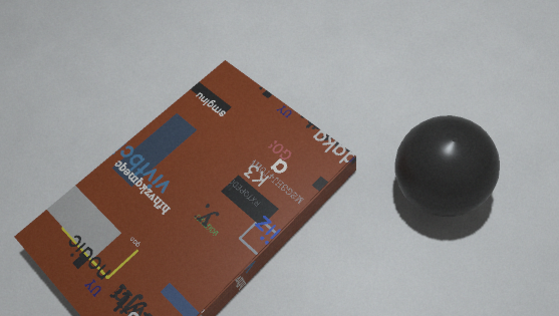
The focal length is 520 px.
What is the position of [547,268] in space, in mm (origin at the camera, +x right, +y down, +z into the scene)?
(175, 72, 328)

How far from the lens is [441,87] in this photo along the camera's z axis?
16.08 inches

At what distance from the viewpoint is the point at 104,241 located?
1.159ft

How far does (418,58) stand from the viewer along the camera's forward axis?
42.5 centimetres

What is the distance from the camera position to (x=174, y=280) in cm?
33.3

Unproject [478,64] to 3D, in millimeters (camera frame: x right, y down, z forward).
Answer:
(162, -76, 415)

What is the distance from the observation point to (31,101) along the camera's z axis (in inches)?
17.81

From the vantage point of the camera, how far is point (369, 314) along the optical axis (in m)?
0.33

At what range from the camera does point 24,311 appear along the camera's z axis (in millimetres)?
359

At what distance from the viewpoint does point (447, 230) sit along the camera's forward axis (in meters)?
0.35
